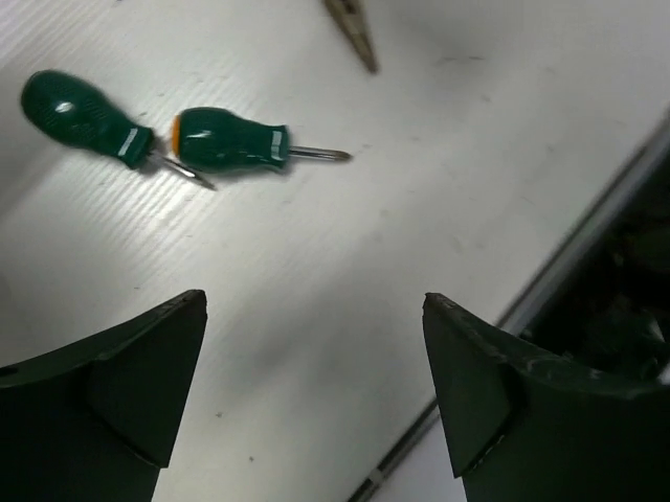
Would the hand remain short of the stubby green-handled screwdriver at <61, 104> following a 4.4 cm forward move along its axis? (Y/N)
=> Y
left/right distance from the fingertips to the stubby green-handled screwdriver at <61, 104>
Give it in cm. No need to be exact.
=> left: 12
